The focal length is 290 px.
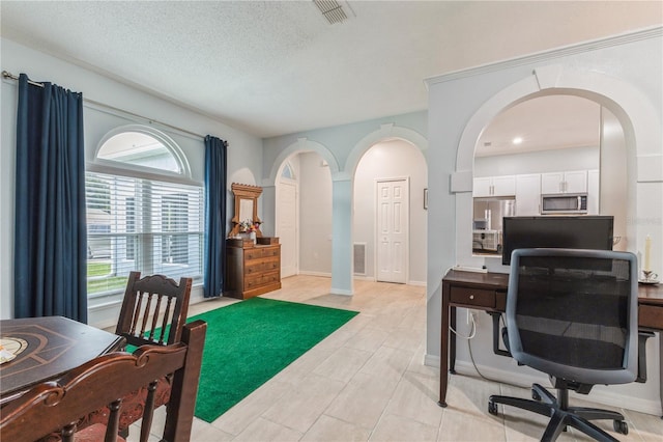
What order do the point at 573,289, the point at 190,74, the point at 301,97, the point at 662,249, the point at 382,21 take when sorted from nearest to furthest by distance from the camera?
the point at 573,289, the point at 662,249, the point at 382,21, the point at 190,74, the point at 301,97

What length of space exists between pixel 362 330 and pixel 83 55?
3.99 m

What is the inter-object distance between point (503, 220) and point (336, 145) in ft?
10.8

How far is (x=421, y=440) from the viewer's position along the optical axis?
1633 mm

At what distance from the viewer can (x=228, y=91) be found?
367 cm

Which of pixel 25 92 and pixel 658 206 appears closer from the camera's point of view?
pixel 658 206

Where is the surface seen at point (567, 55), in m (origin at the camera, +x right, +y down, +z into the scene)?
(1.67, -1.17, 2.07)

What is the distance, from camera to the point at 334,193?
4891 millimetres

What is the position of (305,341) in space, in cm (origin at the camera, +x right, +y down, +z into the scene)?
(-27, 123, 298)

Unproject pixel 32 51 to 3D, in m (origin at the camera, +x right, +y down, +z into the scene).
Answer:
(-2.80, -1.59, 2.74)

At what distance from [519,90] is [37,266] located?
4.32 m

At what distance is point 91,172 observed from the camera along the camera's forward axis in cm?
321

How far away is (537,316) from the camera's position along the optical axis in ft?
5.20

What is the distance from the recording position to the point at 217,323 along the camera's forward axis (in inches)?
137

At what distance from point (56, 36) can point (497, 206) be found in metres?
6.44

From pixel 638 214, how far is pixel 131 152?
4.99m

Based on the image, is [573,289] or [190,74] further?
[190,74]

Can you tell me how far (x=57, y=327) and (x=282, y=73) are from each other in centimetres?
293

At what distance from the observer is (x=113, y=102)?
336cm

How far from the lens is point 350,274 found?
191 inches

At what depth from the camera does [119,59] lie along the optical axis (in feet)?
9.61

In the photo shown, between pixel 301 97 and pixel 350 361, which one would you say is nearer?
pixel 350 361

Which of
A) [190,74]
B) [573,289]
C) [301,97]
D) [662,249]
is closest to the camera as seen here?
[573,289]
